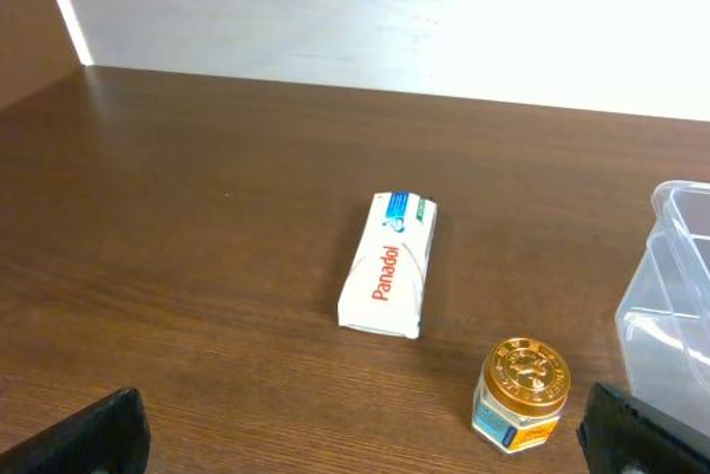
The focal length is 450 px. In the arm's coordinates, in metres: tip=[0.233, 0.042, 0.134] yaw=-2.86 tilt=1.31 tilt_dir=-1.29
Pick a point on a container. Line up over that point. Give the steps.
Container: pixel (523, 385)
Spot straight below the gripper: below the image
Offset right in the image ≈ 0.075 m
Offset up in the image ≈ 0.068 m
Image right, in the arm's axes = (cos(yaw), sin(yaw)) = (cos(-2.86), sin(-2.86)) = (-0.961, -0.278)
Image up, in the arm's axes = (-sin(yaw), cos(yaw)) = (0.278, -0.961)
Move = offset right * image right + offset up * image up = 0.075 * (-0.961, -0.278) + 0.068 * (0.278, -0.961) = (-0.053, -0.086) m
New position = tip + move = (0.233, 0.042) + (-0.053, -0.086) = (0.180, -0.044) m
Length of the move = sqrt((-0.053)^2 + (-0.086)^2) = 0.101 m
Already lined up (within 0.02 m)? 0.101 >= 0.02, so no
